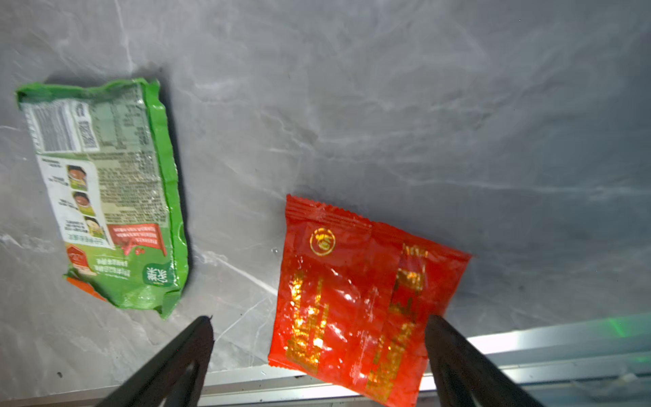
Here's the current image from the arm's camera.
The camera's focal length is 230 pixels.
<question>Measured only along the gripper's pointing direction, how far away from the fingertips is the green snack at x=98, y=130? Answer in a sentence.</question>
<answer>Counting only the direction the gripper points, the green snack at x=98, y=130 is ahead of the jaw tips by 7.9 centimetres.</answer>
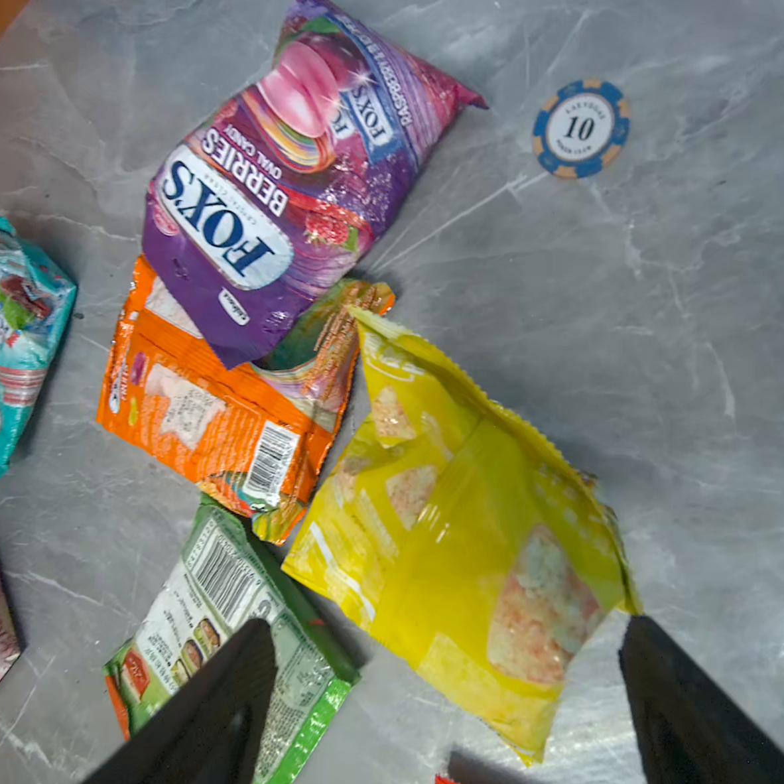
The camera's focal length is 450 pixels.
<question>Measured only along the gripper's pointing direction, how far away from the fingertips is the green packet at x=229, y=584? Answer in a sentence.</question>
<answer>Counting only the direction the gripper points, the green packet at x=229, y=584 is ahead of the jaw tips by 9.9 centimetres.</answer>
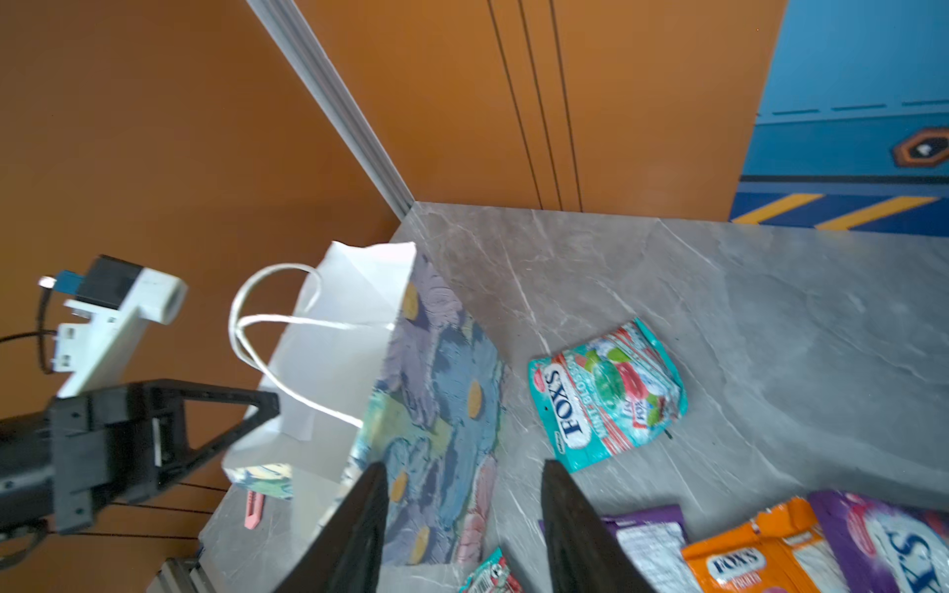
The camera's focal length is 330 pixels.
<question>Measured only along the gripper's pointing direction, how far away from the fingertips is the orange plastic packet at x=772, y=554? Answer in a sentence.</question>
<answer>Counting only the direction the gripper points, the orange plastic packet at x=772, y=554 is ahead of the jaw tips by 8.7 centimetres.</answer>
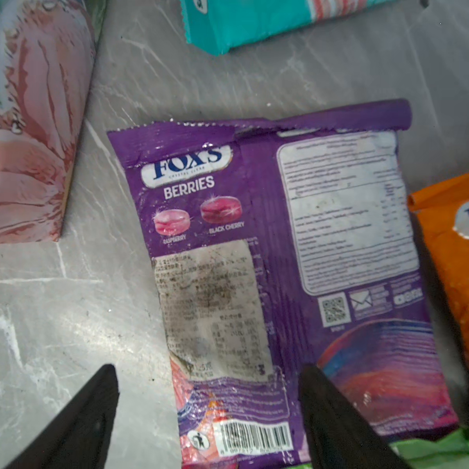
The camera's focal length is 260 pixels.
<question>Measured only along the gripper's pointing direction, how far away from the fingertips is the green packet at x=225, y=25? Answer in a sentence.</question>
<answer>Counting only the direction the gripper points, the green packet at x=225, y=25 is ahead of the jaw tips by 8.6 centimetres.</answer>
